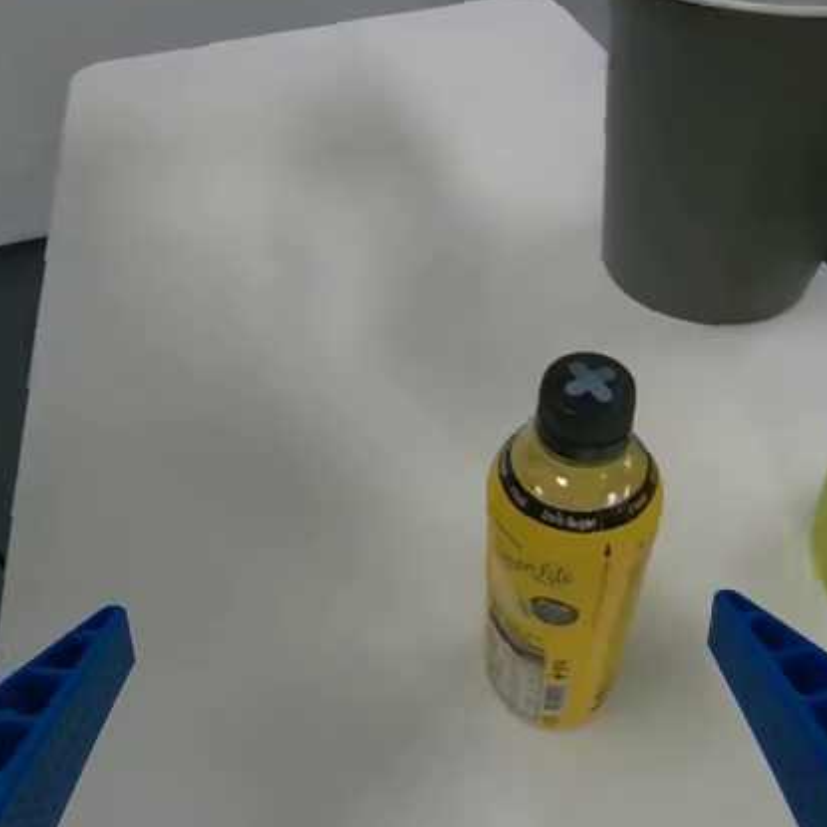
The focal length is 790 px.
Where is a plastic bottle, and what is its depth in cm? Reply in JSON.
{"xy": [572, 515], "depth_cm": 26.1}
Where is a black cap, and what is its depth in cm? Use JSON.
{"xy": [580, 409], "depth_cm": 24.1}
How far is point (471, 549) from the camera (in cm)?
45.1
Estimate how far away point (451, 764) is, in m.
0.367
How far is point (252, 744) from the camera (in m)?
0.375
